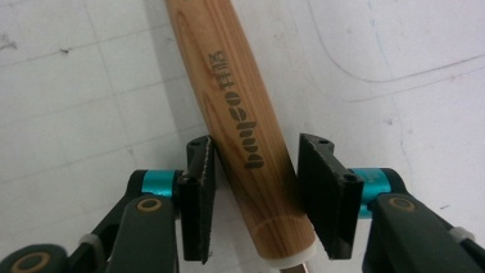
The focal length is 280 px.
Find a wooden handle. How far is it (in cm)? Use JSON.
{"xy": [229, 87], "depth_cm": 8.1}
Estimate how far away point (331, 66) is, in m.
0.109
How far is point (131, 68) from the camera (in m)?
0.100
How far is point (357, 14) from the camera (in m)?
0.109
